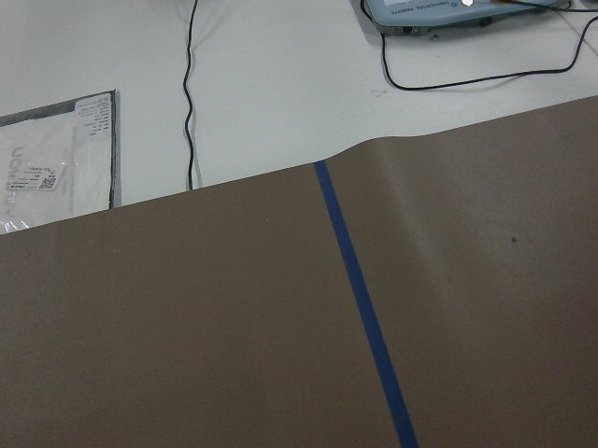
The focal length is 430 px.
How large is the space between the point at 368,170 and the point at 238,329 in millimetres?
168

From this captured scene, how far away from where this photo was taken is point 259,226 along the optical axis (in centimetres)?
35.1

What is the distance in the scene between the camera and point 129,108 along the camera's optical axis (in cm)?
59.3

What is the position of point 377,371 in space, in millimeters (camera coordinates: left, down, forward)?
(-51, 95, 283)

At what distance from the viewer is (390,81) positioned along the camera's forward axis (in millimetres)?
575

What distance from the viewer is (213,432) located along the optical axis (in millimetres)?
274

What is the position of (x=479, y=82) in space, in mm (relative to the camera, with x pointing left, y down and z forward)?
(-232, -186, 559)

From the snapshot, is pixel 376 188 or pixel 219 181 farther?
pixel 219 181

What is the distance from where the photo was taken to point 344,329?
0.984 ft

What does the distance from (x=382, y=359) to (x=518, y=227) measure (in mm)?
147

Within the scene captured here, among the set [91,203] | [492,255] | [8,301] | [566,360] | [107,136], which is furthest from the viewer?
[107,136]

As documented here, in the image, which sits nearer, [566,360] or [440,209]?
[566,360]

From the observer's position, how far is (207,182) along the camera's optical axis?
1.690 ft

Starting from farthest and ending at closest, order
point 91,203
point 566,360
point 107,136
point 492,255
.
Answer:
point 107,136 → point 91,203 → point 492,255 → point 566,360

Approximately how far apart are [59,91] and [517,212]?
615 mm

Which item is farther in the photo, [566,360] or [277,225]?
[277,225]

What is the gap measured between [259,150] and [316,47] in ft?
0.66

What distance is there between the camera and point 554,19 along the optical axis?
608 mm

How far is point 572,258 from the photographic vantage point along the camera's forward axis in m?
0.31

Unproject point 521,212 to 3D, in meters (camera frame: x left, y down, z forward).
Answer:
(-0.171, -0.011, 0.334)

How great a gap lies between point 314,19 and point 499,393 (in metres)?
0.58

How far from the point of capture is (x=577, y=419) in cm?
25.6

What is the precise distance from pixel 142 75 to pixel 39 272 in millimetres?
377
